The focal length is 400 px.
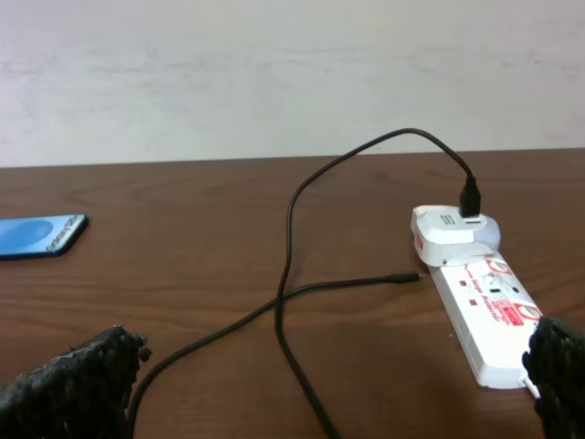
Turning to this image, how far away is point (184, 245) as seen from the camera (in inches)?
16.87

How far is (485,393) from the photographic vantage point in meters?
0.251

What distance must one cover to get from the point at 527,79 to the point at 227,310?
1.690ft

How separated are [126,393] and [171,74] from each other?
1.758ft

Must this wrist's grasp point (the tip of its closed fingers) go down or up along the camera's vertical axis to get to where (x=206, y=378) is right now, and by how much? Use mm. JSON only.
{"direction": "down", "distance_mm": 78}

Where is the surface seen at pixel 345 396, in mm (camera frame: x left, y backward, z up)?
(-35, -260, -117)

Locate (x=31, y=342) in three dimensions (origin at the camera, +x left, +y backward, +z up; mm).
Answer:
(207, -329, -97)

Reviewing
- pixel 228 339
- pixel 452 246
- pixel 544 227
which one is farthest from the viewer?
pixel 544 227

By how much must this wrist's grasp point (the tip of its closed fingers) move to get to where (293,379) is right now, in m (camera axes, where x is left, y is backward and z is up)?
(0.006, -0.181, -0.077)

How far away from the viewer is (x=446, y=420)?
0.784 feet

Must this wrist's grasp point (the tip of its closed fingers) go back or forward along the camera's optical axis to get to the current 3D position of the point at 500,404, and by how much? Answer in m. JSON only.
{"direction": "forward", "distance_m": 0.149}

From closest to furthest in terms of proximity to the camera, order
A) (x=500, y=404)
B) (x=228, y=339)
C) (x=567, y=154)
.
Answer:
1. (x=500, y=404)
2. (x=228, y=339)
3. (x=567, y=154)

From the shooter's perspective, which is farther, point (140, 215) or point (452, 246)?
point (140, 215)

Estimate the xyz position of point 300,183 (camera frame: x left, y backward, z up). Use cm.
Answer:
(-1.2, -53.2, 4.8)

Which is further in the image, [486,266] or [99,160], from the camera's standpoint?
[99,160]

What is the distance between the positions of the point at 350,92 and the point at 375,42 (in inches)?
2.89

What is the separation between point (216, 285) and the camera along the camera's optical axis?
36.8cm

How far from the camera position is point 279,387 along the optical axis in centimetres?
27.2

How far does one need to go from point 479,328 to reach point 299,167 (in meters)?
0.364

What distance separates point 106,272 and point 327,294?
217 millimetres

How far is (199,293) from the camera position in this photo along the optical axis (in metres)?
0.362

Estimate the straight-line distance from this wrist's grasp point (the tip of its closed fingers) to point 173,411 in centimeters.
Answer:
21.1

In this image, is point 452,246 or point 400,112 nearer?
point 452,246

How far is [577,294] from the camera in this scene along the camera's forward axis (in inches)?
12.46

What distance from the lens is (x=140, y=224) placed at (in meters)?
0.470

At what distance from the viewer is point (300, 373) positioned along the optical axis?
278 millimetres

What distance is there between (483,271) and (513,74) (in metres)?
0.359
